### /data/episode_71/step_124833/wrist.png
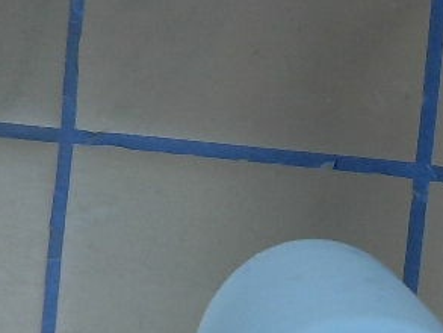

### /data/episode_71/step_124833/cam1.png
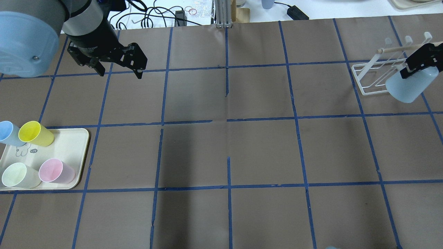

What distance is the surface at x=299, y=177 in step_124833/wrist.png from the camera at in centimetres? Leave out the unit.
45.6
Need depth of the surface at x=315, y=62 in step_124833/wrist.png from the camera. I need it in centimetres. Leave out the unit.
45.0
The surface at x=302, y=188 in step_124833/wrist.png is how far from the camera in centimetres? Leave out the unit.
45.6
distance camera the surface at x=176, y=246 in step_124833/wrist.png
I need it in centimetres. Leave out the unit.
47.6
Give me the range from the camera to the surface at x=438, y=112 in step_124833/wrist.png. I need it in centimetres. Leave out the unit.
43.5
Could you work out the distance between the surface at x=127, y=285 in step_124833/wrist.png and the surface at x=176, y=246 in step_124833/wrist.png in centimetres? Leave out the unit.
4.3
